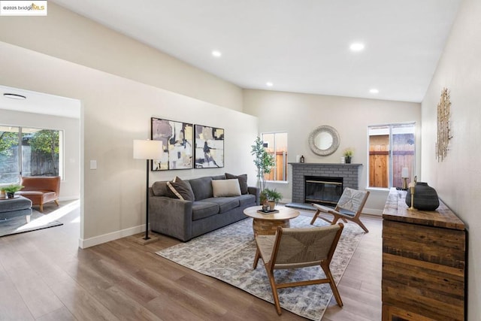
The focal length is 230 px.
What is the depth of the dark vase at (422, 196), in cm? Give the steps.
Edge pixels: (405, 199), (439, 199)
Real size ≈ 28.6 cm
Size in pixels = 439 - 405 = 34 px
Depth = focal length × real size / size in pixels = 230 × 28.6 / 34 = 193.5 cm
